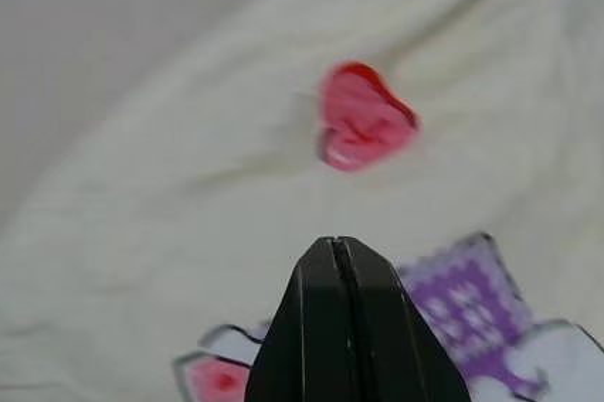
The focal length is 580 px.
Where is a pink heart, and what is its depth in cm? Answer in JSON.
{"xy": [363, 115], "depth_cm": 35.8}
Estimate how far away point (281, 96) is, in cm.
36.0
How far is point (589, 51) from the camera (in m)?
0.388
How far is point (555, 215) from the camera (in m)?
0.330
